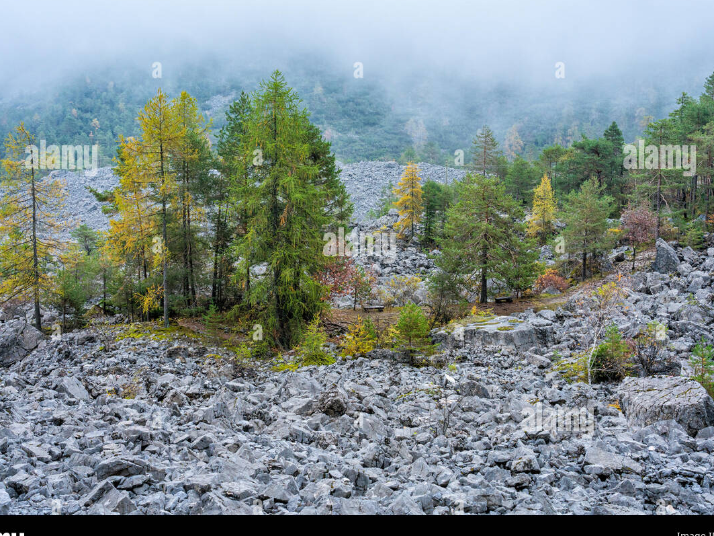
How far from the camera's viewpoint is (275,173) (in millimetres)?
16938

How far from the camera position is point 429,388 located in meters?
12.3

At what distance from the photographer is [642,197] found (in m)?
35.0

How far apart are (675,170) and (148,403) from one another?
124 ft

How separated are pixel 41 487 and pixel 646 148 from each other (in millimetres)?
40695

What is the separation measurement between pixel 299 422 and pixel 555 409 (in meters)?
5.82

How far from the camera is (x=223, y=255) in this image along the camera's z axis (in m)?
22.9

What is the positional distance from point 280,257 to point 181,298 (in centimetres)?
808

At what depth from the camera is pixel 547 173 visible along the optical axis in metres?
60.2

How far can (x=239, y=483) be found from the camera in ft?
20.8

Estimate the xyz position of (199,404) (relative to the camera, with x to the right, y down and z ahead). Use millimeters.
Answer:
(-3954, 3420, 11117)

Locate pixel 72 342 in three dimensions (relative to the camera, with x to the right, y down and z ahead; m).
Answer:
(-12.55, 3.30, 19.69)

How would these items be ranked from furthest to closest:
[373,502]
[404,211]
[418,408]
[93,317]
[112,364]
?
[404,211] > [93,317] > [112,364] > [418,408] > [373,502]

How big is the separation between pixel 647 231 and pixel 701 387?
25683 mm

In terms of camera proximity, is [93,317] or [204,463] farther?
[93,317]

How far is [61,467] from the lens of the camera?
6.79m

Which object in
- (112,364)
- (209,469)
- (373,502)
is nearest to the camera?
(373,502)

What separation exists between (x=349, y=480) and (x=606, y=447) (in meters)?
4.40

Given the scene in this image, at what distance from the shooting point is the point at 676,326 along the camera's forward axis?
49.4 feet

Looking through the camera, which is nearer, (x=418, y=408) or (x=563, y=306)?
(x=418, y=408)

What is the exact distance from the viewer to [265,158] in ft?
56.8

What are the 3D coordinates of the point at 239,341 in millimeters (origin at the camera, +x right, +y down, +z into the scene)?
(-4941, 3113, 18700)

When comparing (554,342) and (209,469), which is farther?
(554,342)
